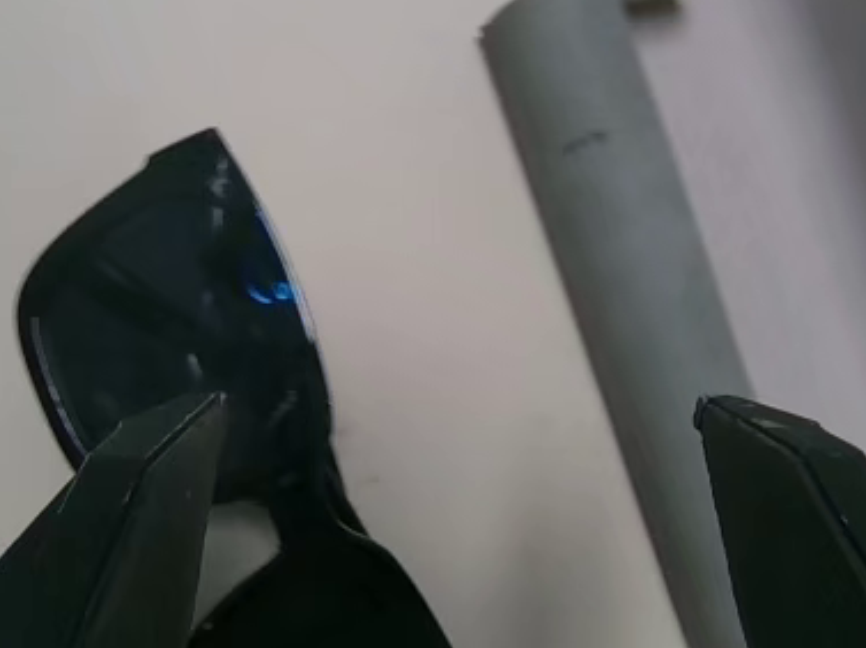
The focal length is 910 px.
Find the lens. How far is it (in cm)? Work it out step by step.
Location: (187, 297)
Edges: (40, 398), (297, 285)
Size in pixels = √((297 − 40)² + (398 − 285)²) = 281 px
Real size ≈ 5.1 cm
Depth = focal length × real size / size in pixels = 910 × 5.1 / 281 = 16.5 cm
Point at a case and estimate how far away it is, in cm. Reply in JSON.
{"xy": [791, 240], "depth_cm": 22.8}
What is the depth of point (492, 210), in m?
0.204
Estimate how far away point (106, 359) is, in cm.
16.5
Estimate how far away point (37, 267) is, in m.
0.167
